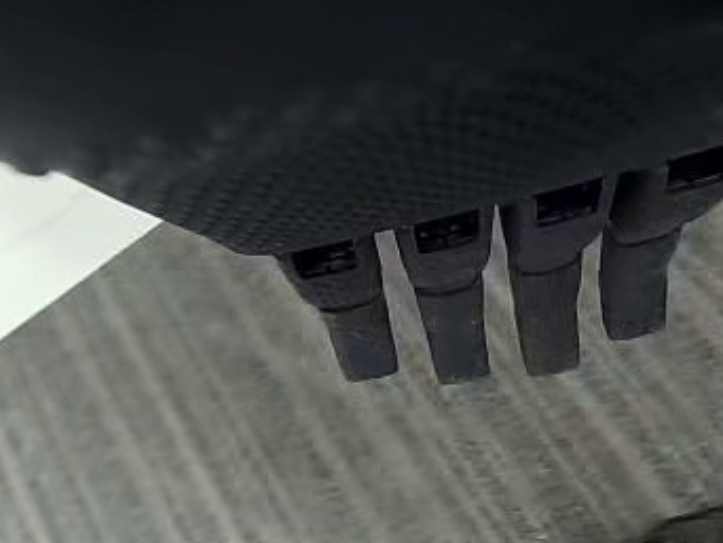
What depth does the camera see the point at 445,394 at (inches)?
21.2 in from the camera.
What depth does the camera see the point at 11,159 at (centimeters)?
6.7 cm or so.
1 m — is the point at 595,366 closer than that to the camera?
Yes
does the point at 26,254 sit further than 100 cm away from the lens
No
